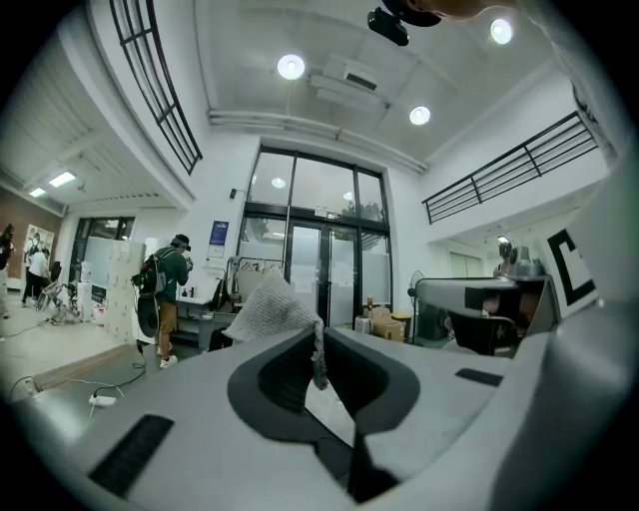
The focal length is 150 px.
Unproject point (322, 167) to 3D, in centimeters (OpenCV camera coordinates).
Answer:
(16.2, -233.9, 368.2)

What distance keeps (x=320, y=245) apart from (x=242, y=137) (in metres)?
3.27

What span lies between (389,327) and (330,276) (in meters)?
1.50

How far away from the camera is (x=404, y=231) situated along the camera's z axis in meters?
3.48

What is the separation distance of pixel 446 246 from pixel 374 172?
3.24m

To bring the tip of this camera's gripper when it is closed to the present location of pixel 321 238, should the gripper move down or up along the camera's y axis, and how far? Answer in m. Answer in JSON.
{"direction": "up", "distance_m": 0.424}

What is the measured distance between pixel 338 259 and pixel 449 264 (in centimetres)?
365.3

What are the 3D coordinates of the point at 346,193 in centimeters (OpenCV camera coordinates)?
(77.2, -159.6, 368.5)

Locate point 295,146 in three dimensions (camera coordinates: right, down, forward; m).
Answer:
(-0.558, -2.792, 3.361)

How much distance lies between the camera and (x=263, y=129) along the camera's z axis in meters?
3.08

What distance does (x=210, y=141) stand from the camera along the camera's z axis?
2.63 m

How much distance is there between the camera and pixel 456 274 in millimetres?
3798

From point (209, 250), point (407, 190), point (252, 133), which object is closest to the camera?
point (209, 250)

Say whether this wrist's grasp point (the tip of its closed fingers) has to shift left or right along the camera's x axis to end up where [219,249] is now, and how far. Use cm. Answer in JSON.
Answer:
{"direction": "left", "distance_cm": 171.5}

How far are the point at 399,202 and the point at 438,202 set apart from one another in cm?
122.5

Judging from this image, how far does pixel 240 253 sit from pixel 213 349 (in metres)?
1.78

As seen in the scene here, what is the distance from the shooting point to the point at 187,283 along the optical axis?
2.09 meters

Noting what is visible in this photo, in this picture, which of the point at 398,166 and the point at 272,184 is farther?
the point at 398,166

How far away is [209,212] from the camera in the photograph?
2437 millimetres

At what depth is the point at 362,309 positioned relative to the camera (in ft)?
10.17

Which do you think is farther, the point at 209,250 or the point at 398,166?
the point at 398,166

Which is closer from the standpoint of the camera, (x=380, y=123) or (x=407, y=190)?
(x=380, y=123)

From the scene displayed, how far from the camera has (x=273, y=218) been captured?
10.099 ft

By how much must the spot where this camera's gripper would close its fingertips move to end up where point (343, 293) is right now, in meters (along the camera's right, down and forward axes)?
(0.569, 0.779, 3.031)

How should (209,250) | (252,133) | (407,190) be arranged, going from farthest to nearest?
1. (407,190)
2. (252,133)
3. (209,250)

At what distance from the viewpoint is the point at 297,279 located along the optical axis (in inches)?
116.40

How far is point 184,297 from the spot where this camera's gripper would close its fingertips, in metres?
2.86
